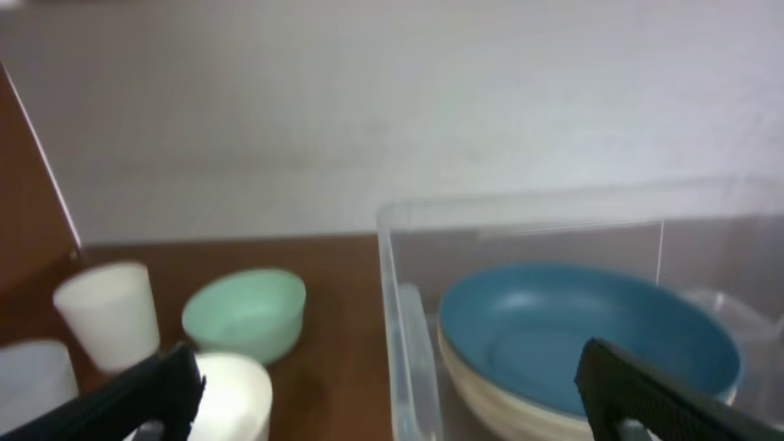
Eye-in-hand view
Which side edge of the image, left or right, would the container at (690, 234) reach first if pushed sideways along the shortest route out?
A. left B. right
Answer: B
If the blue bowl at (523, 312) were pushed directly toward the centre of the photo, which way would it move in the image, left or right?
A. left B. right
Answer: A
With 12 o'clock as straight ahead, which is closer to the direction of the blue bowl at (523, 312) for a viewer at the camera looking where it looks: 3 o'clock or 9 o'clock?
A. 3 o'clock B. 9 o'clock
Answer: A
